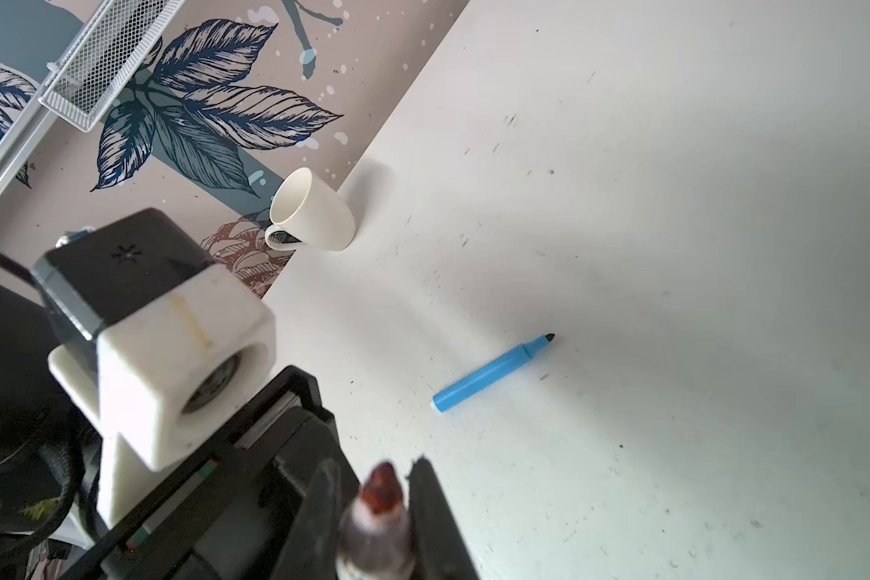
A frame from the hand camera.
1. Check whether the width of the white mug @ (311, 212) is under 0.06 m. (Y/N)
N.
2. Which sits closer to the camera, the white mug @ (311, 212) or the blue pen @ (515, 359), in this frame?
The blue pen.
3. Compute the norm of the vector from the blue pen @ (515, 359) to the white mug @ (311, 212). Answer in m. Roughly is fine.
0.30 m.
